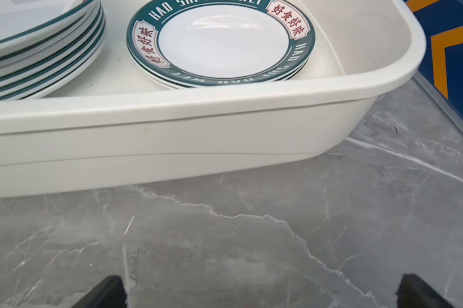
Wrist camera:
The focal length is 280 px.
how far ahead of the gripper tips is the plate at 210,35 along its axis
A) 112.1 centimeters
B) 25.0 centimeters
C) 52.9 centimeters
B) 25.0 centimeters
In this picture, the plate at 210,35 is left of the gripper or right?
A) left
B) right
A) left
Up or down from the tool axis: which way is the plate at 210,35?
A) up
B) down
A) up
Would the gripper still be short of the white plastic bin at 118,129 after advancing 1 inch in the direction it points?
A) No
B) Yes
B) Yes
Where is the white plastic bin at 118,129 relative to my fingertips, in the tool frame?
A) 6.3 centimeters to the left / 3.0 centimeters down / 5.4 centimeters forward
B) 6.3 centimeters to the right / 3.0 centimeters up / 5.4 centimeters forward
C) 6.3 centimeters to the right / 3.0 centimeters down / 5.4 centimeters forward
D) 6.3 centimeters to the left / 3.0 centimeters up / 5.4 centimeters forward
D) 6.3 centimeters to the left / 3.0 centimeters up / 5.4 centimeters forward
